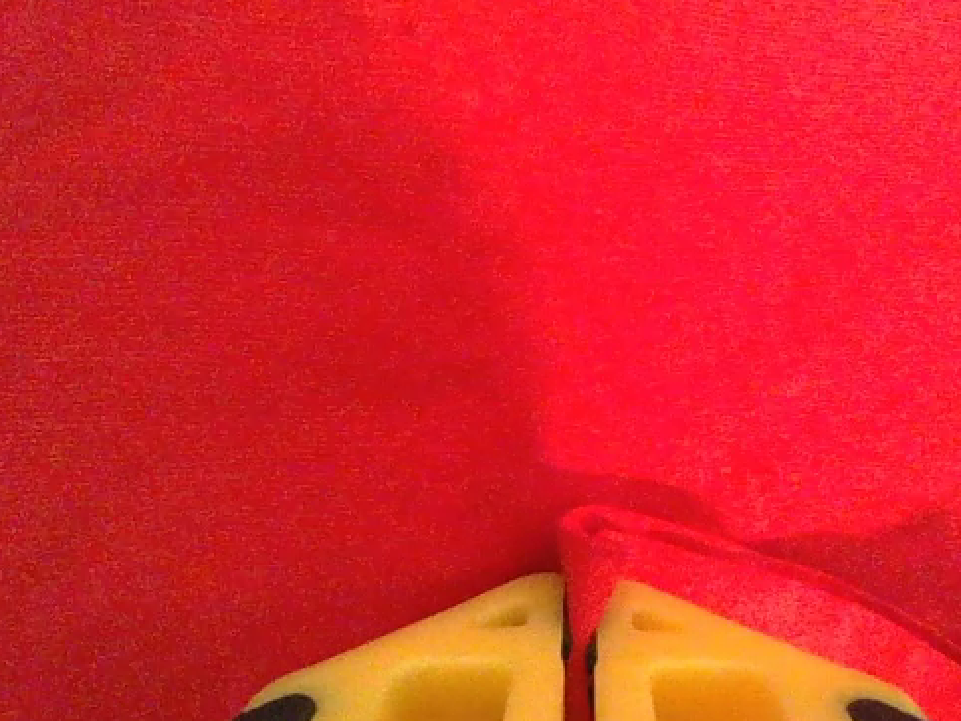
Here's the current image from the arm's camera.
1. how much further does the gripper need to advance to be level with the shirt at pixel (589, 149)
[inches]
1.0
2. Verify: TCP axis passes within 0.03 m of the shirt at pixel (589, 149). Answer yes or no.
no
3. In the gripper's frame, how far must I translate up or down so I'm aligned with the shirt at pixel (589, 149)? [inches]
2.0 up
